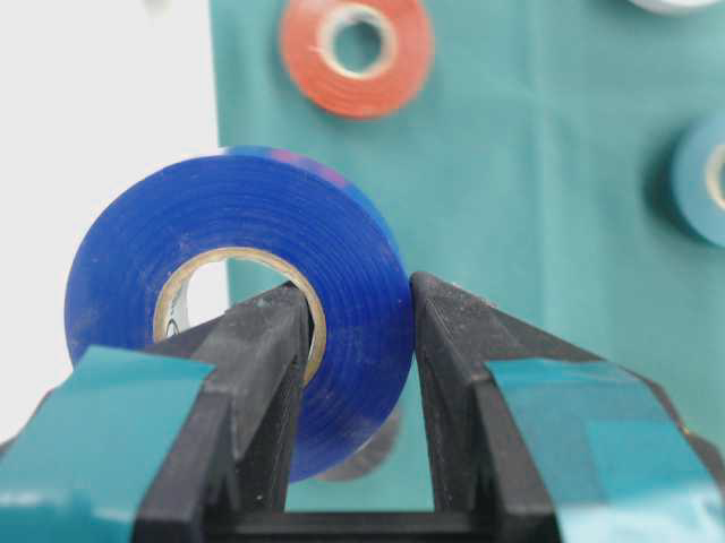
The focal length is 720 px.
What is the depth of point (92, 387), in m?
0.087
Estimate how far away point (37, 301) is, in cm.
39.2
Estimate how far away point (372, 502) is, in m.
0.398
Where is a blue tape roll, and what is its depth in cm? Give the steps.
Pixel: (698, 174)
Opposite edges: (698, 125), (698, 232)
Span in the image = 232 - 125 = 107 px
Physical span ≈ 5.6 cm
Distance = focal length × physical span / span in the image = 720 × 5.6 / 107 = 37.7 cm
